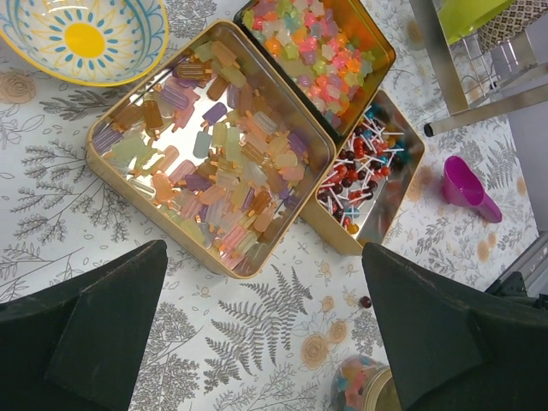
pixel (223, 355) distance from lens = 34.0 cm
depth difference (pixel (378, 375) farther than pixel (26, 83)) = 10.6 cm
distance camera to pixel (262, 93) = 36.8 cm
lens-to-pixel (447, 229) distance = 55.6 cm
measured depth of pixel (519, 250) = 68.0 cm
spatial distance pixel (26, 83) to pixel (223, 355) = 30.3 cm
lens-to-pixel (114, 194) distance = 30.1 cm
